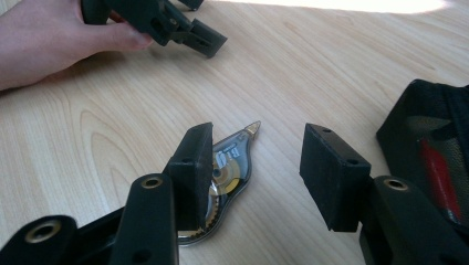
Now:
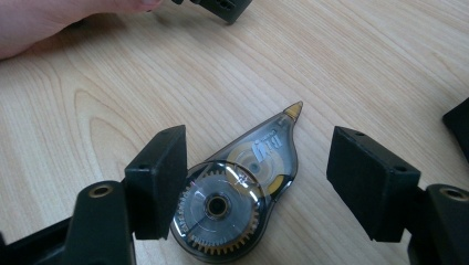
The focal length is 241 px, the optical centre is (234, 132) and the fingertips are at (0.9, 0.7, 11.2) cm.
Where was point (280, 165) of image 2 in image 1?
[237, 170]
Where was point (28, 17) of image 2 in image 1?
[49, 56]
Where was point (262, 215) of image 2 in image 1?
[220, 210]
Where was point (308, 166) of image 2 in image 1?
[262, 172]
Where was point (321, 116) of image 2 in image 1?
[277, 133]
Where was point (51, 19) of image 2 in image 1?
[66, 57]
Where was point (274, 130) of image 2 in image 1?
[235, 144]
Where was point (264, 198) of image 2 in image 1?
[221, 196]
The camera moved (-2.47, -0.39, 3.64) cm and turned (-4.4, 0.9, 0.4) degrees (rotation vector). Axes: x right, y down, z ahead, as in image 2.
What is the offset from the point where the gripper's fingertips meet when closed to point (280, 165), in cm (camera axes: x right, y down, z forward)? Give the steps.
Same point in image 1: (237, 170)
Lens distortion: small
Corrected for the turn = (237, 170) rotated by (4.4, -0.9, -0.4) degrees = (233, 151)
Disparity in x = 233 - 280 = -47 px
Pixels from centre = 233 - 234 = -1 px
Depth = (focal length * move right - pixels from centre * move ahead) / disparity = (241 * (-2.47) - (-1) * 3.64) / (-47) = (-595.27 - (-3.64)) / (-47) = -591.63 / (-47) = 12.6 cm
Right of the camera = (x - centre x) * depth / focal length = (280 - 234) * 12.6 / 241 = 2.4 cm
Down from the camera = (y - centre y) * depth / focal length = (165 - 132) * 12.6 / 241 = 1.7 cm
Offset = (right, down, depth) - fingertips = (2.4, 1.7, 12.6) - (0.9, 0.7, 11.2) = (1.5, 1.0, 1.4) cm
Is that point where the fingertips would close? maybe
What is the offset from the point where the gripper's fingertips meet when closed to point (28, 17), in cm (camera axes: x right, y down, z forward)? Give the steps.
Same point in image 1: (49, 56)
Lens distortion: small
Corrected for the turn = (49, 56) rotated by (4.4, -0.9, -0.4) degrees = (37, 35)
Disparity in y = 35 - 17 = 18 px
Pixels from centre = 35 - 132 = -97 px
Depth = (focal length * move down - pixels from centre * move ahead) / disparity = (241 * (-0.39) - (-97) * 3.64) / 18 = (-93.99 - (-353.08)) / 18 = 259.09 / 18 = 14.4 cm
Right of the camera = (x - centre x) * depth / focal length = (28 - 234) * 14.4 / 241 = -12.3 cm
Down from the camera = (y - centre y) * depth / focal length = (17 - 132) * 14.4 / 241 = -6.9 cm
Offset = (right, down, depth) - fingertips = (-12.3, -6.9, 14.4) - (0.9, 0.7, 11.2) = (-13.2, -7.6, 3.2) cm
Is that point where the fingertips would close? no
